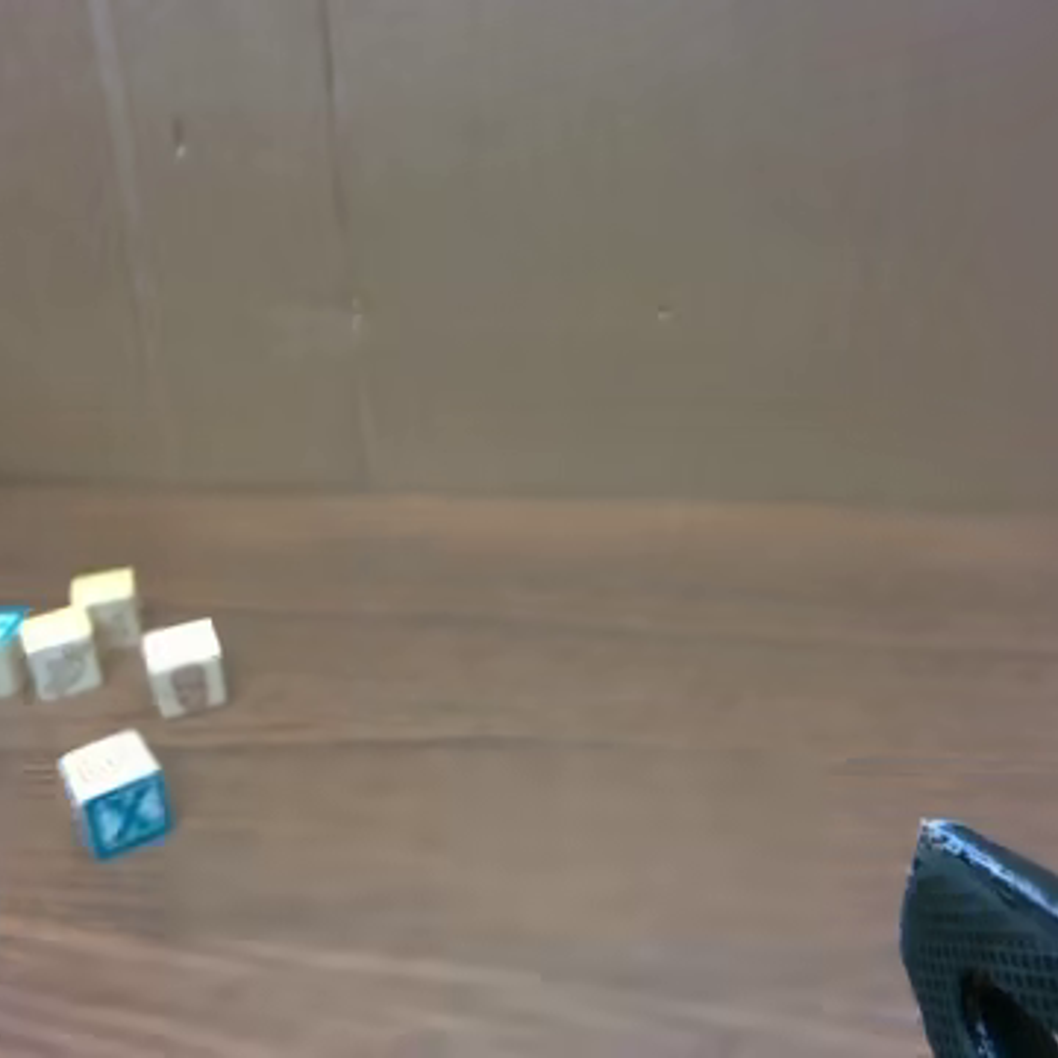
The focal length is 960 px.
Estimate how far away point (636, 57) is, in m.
0.524
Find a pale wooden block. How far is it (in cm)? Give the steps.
Location: (57, 633)
Edges: (50, 612), (71, 694)
Size in the image = √((71 - 50)² + (694 - 612)²) = 85 px
Physical size ≈ 4.1 cm
Depth = focal length × physical size / size in the image = 960 × 4.1 / 85 = 46.3 cm
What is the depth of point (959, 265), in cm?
53.6
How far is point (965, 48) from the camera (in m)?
0.492
